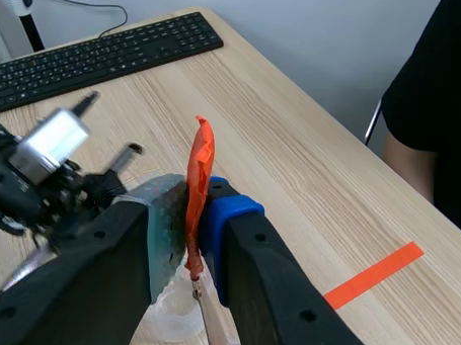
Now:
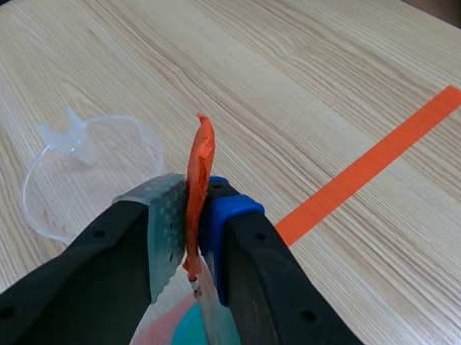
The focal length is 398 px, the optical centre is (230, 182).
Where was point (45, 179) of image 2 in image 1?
hidden
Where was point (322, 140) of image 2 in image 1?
[317, 264]
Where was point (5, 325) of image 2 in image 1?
on the gripper
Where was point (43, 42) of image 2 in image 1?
[111, 131]
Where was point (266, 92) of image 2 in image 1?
[281, 217]
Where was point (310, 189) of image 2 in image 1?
hidden
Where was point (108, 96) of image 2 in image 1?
hidden
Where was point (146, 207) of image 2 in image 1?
on the gripper
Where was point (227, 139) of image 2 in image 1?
hidden
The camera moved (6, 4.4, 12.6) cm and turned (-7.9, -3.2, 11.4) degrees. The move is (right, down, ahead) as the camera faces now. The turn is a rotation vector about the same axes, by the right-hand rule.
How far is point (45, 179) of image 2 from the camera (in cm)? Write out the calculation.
Same point in image 1: hidden, so can't triangulate
Depth by eye ~ 36.9 cm
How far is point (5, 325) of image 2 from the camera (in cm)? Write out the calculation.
Same point in image 1: it moves with the camera, so can't triangulate
Depth by eye ~ 6.0 cm
